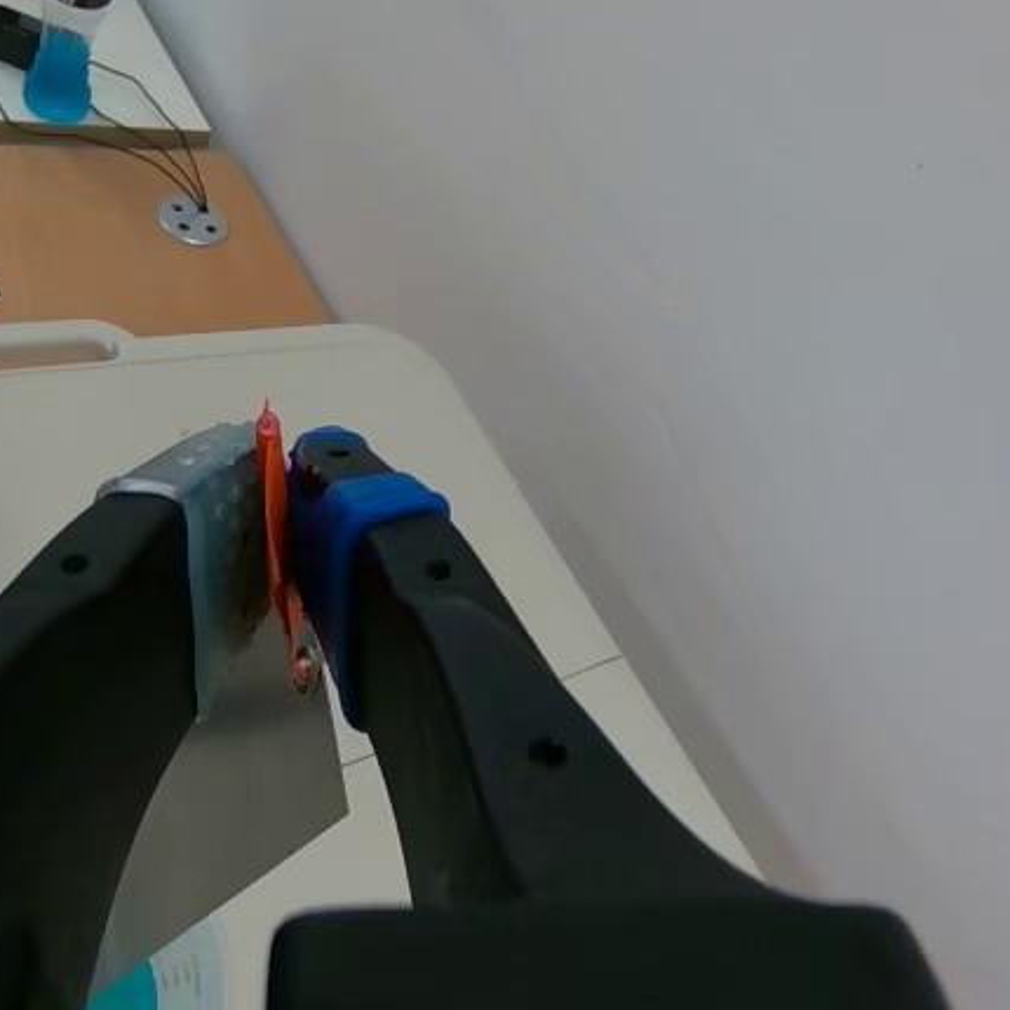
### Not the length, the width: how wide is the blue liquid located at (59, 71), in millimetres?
62 millimetres

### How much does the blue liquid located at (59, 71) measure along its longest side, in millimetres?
90 millimetres

